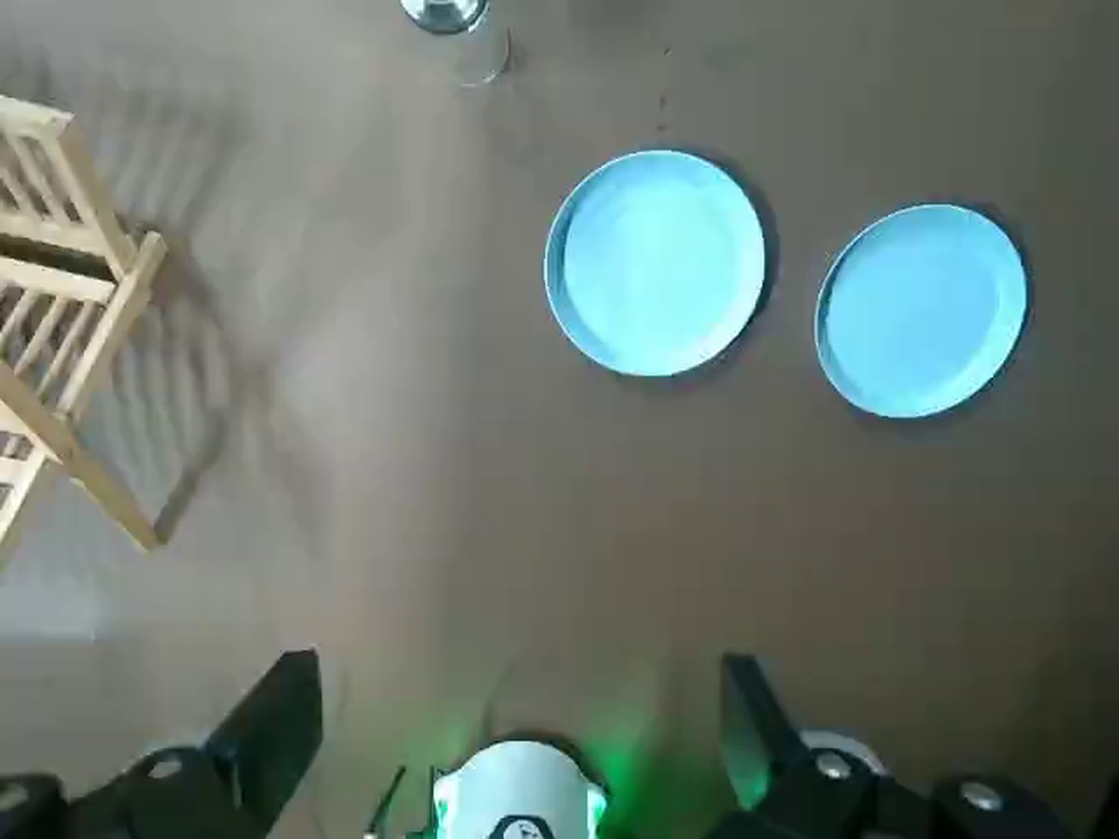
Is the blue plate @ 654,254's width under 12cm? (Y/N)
N
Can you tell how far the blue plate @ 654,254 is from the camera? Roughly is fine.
~58cm
